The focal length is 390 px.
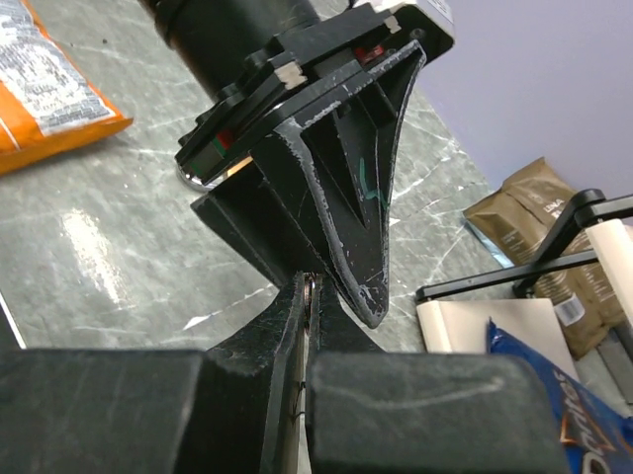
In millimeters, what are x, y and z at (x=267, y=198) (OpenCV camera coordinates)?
(-24, -16, 170)

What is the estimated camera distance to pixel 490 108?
686 mm

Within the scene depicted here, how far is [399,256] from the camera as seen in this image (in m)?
0.51

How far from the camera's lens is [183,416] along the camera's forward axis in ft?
0.11

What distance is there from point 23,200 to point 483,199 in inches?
23.29

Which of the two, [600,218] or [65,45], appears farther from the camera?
[65,45]

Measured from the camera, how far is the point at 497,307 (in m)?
0.51

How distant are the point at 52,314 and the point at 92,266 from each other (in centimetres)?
4.8

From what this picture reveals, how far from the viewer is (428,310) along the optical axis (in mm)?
456

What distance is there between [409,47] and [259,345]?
0.15 metres

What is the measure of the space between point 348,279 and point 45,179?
0.33 meters

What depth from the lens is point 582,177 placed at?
0.62m

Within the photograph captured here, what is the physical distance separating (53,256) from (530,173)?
0.67m

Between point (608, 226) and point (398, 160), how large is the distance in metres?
0.34

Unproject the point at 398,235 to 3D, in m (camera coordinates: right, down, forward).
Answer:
(0.101, 0.001, 0.531)

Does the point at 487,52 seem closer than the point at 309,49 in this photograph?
No

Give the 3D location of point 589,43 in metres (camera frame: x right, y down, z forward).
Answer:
(0.385, -0.277, 0.556)

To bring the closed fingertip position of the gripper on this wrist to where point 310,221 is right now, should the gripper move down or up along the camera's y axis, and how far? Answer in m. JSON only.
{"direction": "up", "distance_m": 0.023}

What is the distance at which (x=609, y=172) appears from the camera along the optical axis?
59.3 cm

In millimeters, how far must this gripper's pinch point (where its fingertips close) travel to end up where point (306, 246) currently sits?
27

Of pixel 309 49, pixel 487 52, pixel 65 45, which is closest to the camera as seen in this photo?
pixel 309 49

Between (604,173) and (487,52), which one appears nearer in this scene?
(604,173)

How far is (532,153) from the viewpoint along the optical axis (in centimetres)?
66.3

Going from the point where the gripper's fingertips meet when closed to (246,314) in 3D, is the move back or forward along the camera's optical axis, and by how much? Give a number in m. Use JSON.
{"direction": "forward", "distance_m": 0.223}

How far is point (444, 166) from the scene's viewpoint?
672 millimetres

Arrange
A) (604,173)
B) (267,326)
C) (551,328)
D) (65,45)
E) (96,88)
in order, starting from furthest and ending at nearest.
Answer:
(604,173)
(551,328)
(65,45)
(96,88)
(267,326)

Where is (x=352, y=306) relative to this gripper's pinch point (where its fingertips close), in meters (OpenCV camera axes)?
(0.016, 0.009, -0.002)
